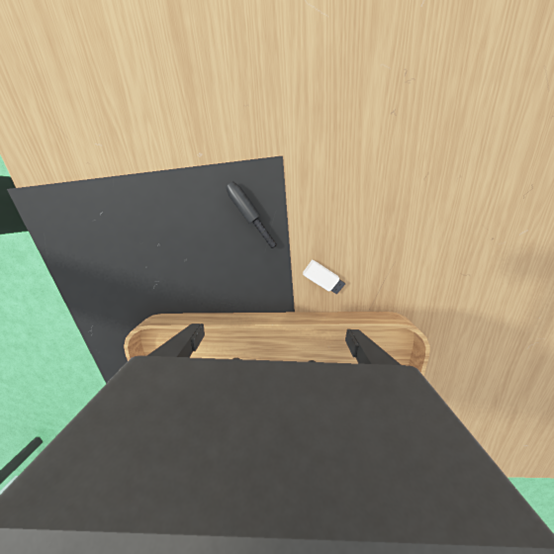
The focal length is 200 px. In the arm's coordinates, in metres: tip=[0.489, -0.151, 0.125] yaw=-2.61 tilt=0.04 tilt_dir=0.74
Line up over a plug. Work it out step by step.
Plug: pixel (323, 277)
Going straight down, the gripper lands at: (279, 290)
Gap right in the image ≈ 0.042 m
Gap up in the image ≈ 0.020 m
Image right, in the arm's axes = (cos(yaw), sin(yaw)) = (cos(-2.61), sin(-2.61)) = (-0.862, -0.507)
Image up, in the arm's axes = (-sin(yaw), cos(yaw)) = (0.507, -0.862)
Move = gap right × image right + gap up × image up = 0.042 × (-0.862, -0.507) + 0.020 × (0.507, -0.862) = (-0.026, -0.039) m
Target = tip + move = (0.489, -0.151) + (-0.026, -0.039) = (0.463, -0.190) m
Length of the move = √((-0.026)² + (-0.039)²) = 0.047 m
Lined up before moving (within 0.02 m)? 0.047 ≥ 0.02, so no
